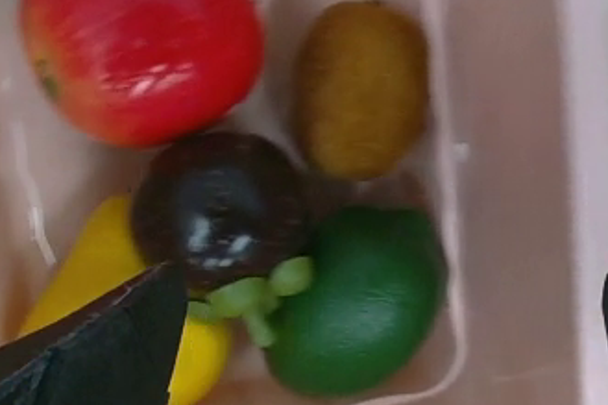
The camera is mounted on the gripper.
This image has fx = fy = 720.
The range from the camera to the green fruit at 364,317 is 26.8 centimetres.
A gripper closing on the green fruit at 364,317 needs an opening of about 5.0 centimetres.
The estimate for the length of the green fruit at 364,317 is 8.1 centimetres.
